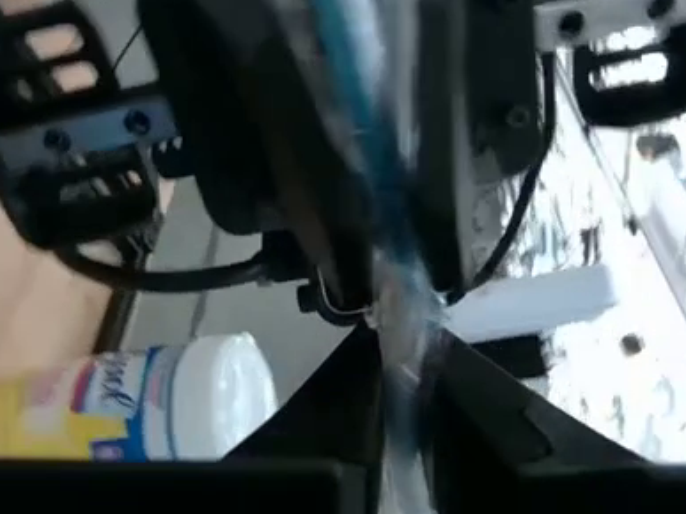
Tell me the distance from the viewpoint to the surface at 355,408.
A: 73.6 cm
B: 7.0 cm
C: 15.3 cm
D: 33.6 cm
B: 7.0 cm

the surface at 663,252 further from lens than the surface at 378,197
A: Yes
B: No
A: Yes

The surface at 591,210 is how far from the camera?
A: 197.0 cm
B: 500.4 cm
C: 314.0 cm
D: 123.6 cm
B: 500.4 cm

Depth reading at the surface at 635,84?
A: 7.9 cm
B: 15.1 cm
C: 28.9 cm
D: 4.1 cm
B: 15.1 cm

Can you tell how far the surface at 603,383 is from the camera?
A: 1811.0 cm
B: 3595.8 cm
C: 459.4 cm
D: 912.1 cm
C: 459.4 cm

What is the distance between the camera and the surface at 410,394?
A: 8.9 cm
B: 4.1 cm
A: 8.9 cm

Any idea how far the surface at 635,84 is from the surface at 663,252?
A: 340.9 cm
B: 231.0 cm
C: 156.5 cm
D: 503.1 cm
D: 503.1 cm

